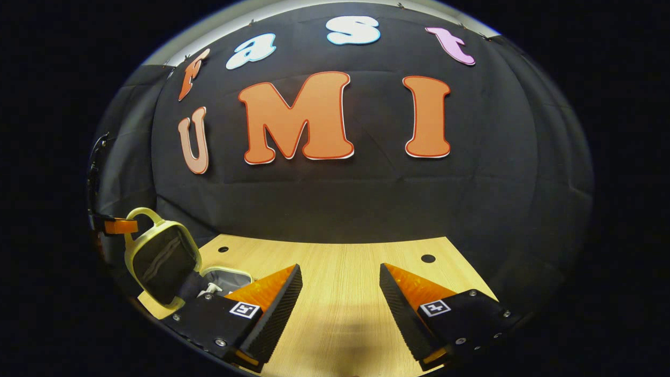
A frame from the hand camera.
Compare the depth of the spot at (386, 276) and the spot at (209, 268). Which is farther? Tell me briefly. Probably the spot at (209, 268).
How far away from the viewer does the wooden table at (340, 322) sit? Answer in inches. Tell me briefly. 11 inches.
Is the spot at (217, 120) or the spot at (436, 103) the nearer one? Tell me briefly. It looks like the spot at (436, 103) is nearer.
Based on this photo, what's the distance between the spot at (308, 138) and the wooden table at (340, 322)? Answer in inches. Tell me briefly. Around 22 inches.
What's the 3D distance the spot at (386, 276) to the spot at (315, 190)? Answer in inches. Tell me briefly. Approximately 17 inches.
